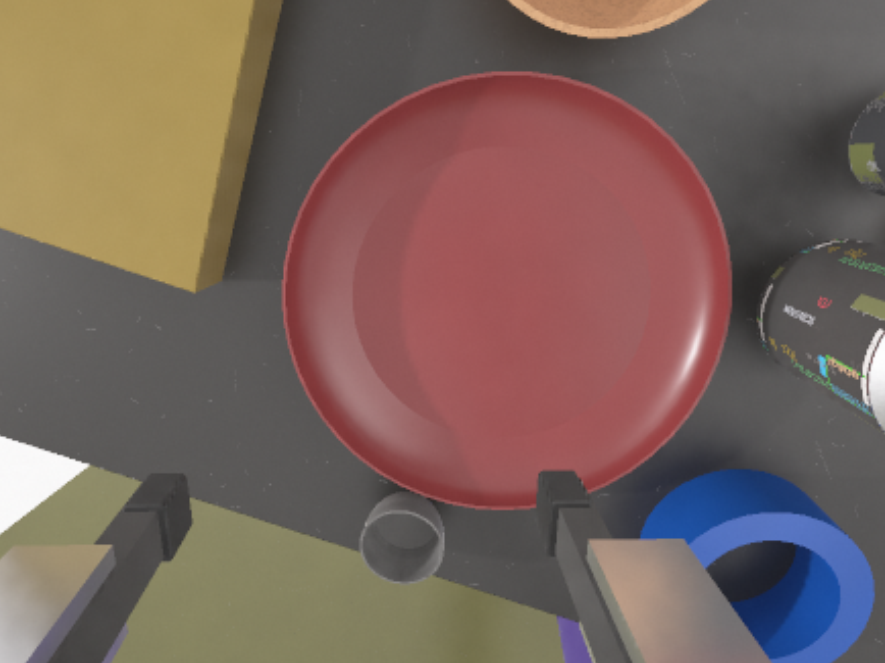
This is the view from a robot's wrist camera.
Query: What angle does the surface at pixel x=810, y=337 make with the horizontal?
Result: Approx. 90 deg
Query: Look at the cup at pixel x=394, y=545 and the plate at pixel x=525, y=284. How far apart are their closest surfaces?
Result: Approx. 0.9 centimetres
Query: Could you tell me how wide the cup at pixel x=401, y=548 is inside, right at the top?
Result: Approx. 4.6 centimetres
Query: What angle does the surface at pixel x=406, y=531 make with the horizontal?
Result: Approx. 0 deg
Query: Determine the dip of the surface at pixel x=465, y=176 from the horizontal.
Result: Approx. 0 deg
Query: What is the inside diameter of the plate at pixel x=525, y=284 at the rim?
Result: Approx. 22.4 centimetres
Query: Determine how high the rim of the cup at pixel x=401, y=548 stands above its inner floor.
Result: Approx. 2.8 centimetres
